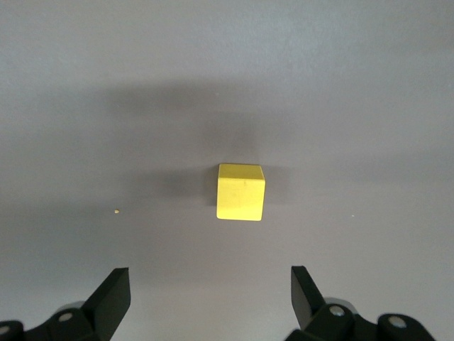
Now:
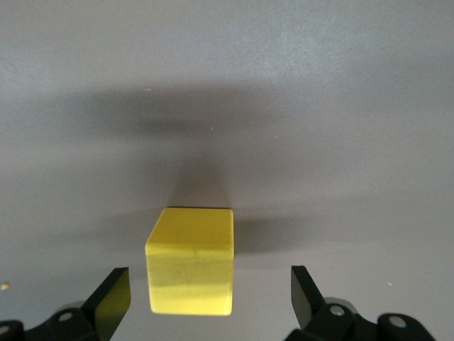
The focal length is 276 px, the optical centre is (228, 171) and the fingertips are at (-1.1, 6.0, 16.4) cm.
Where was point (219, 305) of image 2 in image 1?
[255, 214]
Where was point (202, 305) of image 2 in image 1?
[246, 213]
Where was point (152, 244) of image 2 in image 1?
[222, 178]
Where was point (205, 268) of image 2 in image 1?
[249, 192]
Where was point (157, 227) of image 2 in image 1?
[220, 171]
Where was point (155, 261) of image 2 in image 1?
[223, 187]
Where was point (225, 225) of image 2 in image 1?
[258, 172]
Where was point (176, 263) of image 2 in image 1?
[233, 188]
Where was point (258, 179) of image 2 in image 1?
[277, 147]
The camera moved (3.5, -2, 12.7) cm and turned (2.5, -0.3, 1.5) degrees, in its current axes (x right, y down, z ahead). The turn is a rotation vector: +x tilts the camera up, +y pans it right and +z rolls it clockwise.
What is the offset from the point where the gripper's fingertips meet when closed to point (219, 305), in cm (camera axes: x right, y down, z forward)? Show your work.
Same point in image 1: (255, 214)
Lens distortion: small
Without the rotation = (255, 214) rotated by (-2.5, 0.3, -1.5) degrees = (258, 226)
Disparity in y = 226 - 305 = -79 px
Pixels from centre = 226 - 171 = 55 px
Depth = (focal length × move down - pixels from centre × move ahead) / disparity = (276 × (-2) - 55 × 12.7) / (-79) = (-552 - 698.5) / (-79) = -1250.5 / (-79) = 15.8 cm
Right of the camera = (x - centre x) × depth / focal length = (219 - 228) × 15.8 / 276 = -0.5 cm
Down from the camera = (y - centre y) × depth / focal length = (305 - 171) × 15.8 / 276 = 7.7 cm
From the fingertips = (right, down, depth) - fingertips = (-0.5, 7.7, 15.8) - (-1.1, 6.0, 16.4) = (0.6, 1.7, -0.6) cm
Between the fingers? maybe
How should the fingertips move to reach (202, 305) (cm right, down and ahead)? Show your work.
Same point in image 1: (246, 213)
Lens distortion: small
Without the rotation = (246, 213) rotated by (-2.5, 0.3, -1.5) degrees = (249, 225)
Disparity in y = 225 - 305 = -80 px
Pixels from centre = 225 - 171 = 54 px
Depth = (focal length × move down - pixels from centre × move ahead) / disparity = (276 × (-2) - 54 × 12.7) / (-80) = (-552 - 685.8) / (-80) = -1237.8 / (-80) = 15.5 cm
Right of the camera = (x - centre x) × depth / focal length = (202 - 228) × 15.5 / 276 = -1.5 cm
Down from the camera = (y - centre y) × depth / focal length = (305 - 171) × 15.5 / 276 = 7.5 cm
From the fingertips = (right, down, depth) - fingertips = (-1.5, 7.5, 15.5) - (-1.1, 6.0, 16.4) = (-0.4, 1.5, -0.9) cm
Between the fingers? maybe
